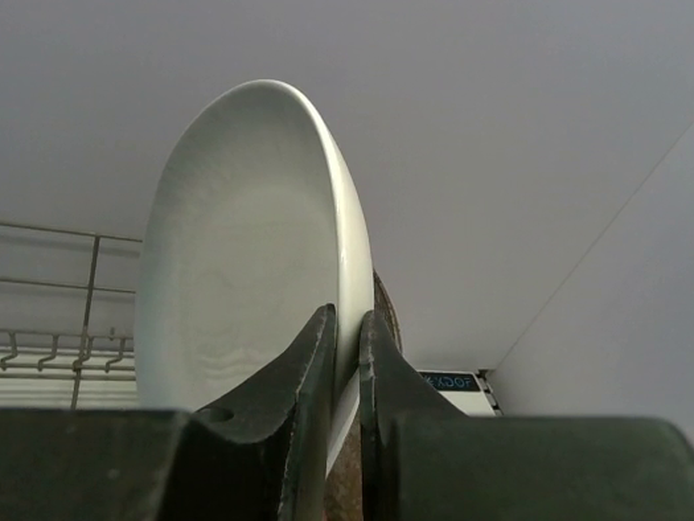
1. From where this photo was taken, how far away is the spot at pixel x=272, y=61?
Somewhere near 42.7cm.
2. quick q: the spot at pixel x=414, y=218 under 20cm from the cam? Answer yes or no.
no
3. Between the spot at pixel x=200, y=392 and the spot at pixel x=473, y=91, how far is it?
They're about 38.4cm apart.
